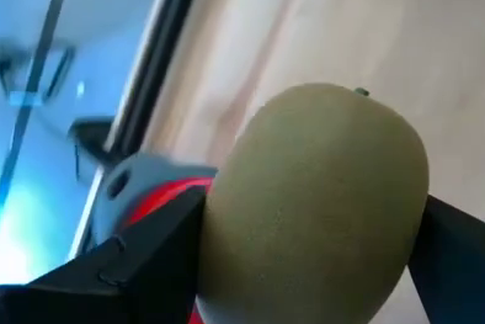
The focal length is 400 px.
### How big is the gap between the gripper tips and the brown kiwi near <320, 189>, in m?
Something like 0.026 m.

